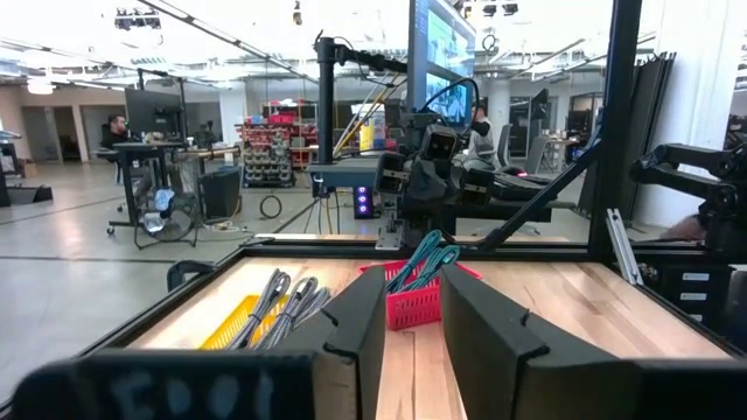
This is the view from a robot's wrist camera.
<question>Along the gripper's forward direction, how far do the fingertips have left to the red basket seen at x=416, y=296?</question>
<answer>Still 363 millimetres.</answer>
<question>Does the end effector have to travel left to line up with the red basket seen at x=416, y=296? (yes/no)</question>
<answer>No.</answer>
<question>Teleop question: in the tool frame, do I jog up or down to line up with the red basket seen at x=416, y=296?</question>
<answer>Move down.</answer>
